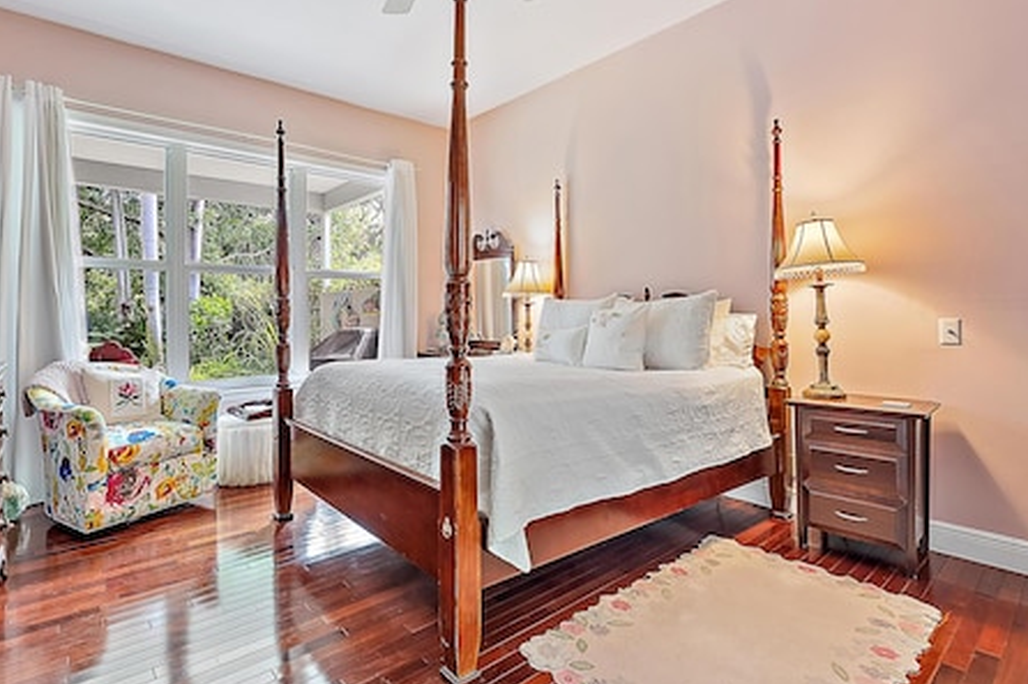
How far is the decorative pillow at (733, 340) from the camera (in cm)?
316.6
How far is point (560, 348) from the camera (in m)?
3.381
